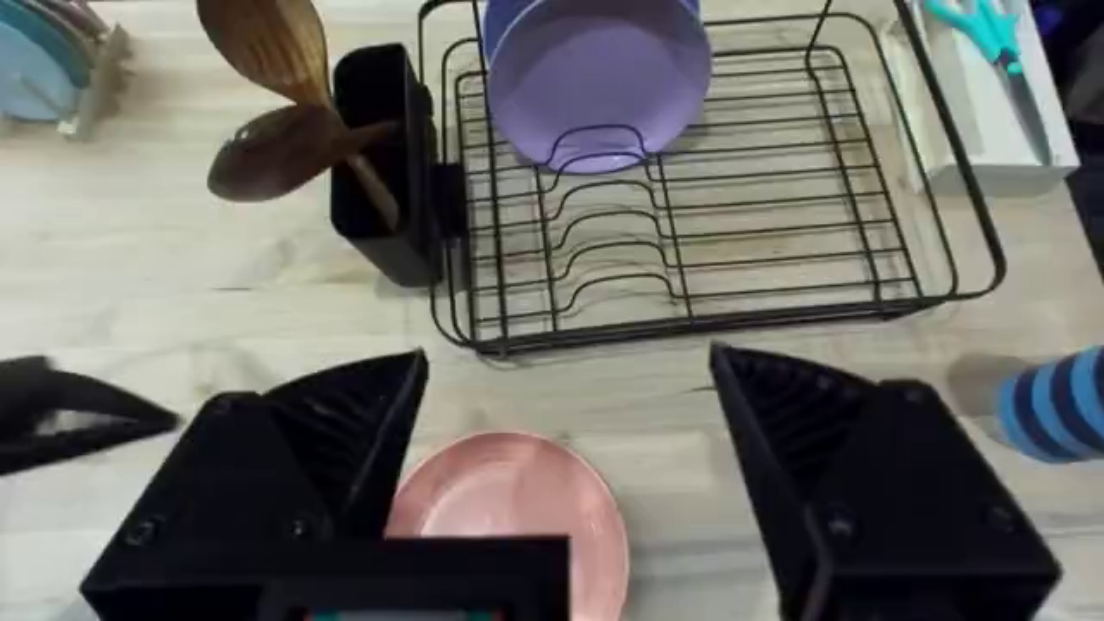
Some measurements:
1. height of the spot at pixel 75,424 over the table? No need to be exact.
19 centimeters.
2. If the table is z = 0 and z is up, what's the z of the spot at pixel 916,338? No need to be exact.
0 centimeters.
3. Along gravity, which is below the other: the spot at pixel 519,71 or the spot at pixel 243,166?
The spot at pixel 519,71.
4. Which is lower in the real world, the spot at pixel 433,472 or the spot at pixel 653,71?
The spot at pixel 433,472.
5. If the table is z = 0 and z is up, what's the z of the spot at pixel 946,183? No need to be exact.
2 centimeters.
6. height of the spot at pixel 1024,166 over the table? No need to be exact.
5 centimeters.
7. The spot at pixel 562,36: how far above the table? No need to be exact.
12 centimeters.
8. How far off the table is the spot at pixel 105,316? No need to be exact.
0 centimeters.
